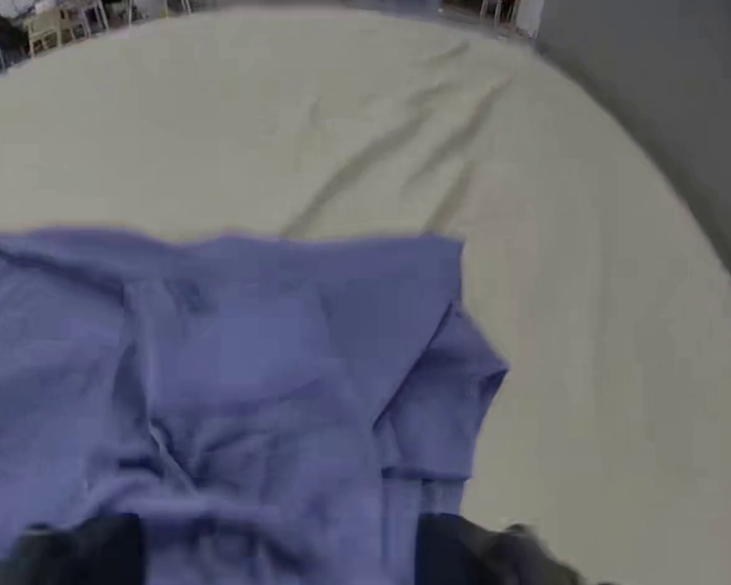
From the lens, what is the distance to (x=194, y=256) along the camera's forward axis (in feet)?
0.674

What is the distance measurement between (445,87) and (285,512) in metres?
0.557

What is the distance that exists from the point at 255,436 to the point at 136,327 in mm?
111

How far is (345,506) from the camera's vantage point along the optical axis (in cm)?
15.4

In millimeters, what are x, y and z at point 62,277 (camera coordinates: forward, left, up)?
(182, 203, 20)

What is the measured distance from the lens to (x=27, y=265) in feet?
0.595

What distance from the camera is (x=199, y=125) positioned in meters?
0.333

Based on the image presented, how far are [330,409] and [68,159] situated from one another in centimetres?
39.7

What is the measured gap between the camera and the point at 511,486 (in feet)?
0.542

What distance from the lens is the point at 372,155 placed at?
318mm

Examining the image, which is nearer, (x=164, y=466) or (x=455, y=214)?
(x=164, y=466)

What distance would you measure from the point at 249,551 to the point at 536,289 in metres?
0.254

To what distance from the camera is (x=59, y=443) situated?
0.145 meters

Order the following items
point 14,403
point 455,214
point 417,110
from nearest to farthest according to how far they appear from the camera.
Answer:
point 14,403
point 455,214
point 417,110

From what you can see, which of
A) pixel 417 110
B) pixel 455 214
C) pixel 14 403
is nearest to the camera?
pixel 14 403

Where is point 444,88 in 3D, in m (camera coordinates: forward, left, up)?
(0.476, -0.130, 0.301)

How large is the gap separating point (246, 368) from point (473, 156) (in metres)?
0.312

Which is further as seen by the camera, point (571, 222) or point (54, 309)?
point (571, 222)

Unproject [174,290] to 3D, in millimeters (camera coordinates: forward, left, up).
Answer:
(207, 122, 4)

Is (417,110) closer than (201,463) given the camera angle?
No

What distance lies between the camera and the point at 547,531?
0.153 meters

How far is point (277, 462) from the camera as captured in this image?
0.540 feet

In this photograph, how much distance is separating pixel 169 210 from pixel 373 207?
0.516ft
